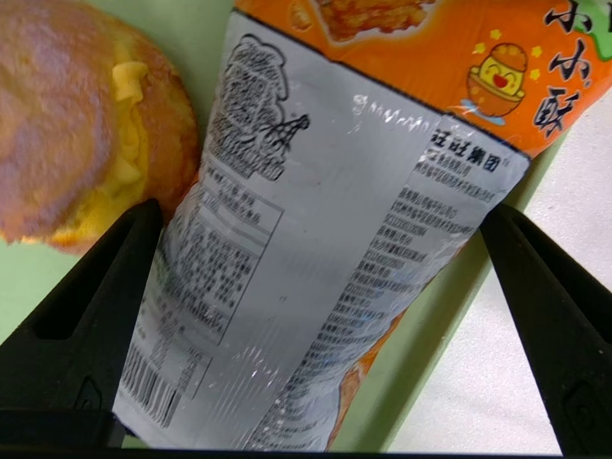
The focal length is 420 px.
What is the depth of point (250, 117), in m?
0.089
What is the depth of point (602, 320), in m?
0.079
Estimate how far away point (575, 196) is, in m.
0.130
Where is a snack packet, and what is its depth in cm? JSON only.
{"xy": [396, 101], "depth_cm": 8.1}
